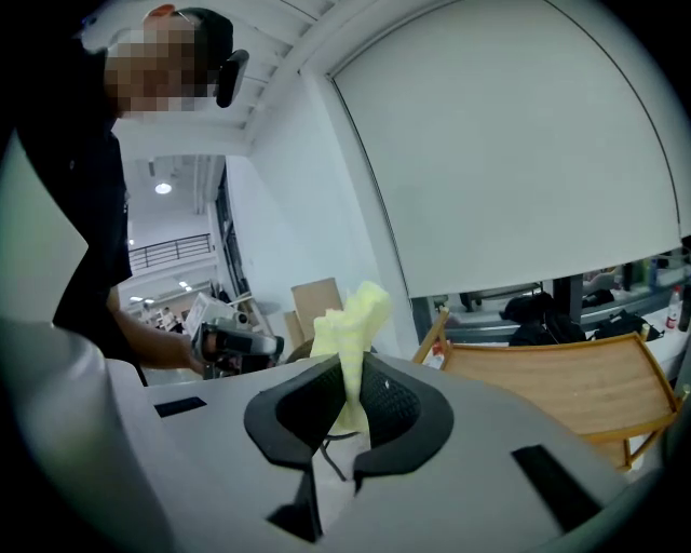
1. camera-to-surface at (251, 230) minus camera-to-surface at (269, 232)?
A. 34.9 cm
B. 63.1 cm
A
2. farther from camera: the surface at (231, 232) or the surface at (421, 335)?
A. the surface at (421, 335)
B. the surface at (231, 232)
B
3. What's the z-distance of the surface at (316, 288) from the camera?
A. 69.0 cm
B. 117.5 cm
B
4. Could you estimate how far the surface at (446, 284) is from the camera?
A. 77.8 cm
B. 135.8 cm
A
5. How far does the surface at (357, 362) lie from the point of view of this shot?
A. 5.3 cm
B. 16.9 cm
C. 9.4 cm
C
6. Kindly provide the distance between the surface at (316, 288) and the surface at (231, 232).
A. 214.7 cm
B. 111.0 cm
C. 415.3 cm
C
